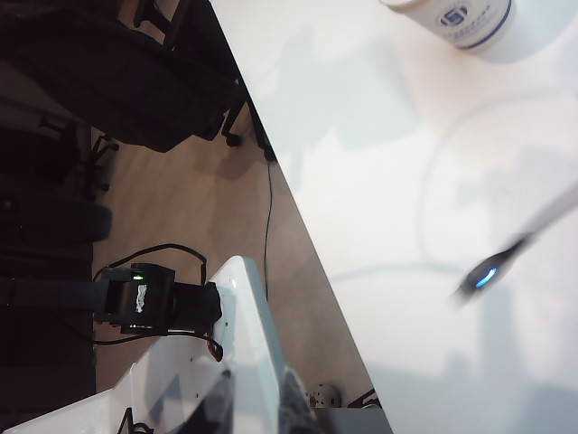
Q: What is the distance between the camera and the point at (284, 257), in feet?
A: Around 5.5 feet.
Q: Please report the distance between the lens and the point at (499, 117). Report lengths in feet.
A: The point at (499, 117) sits about 1.0 feet away.
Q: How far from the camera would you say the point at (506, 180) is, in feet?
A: That's 1.0 feet.
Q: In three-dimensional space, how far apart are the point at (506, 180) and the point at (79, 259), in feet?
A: Around 12.7 feet.
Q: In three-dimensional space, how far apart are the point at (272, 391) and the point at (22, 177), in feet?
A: I'd say 12.7 feet.
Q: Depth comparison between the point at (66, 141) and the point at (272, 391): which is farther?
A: The point at (66, 141) is more distant.
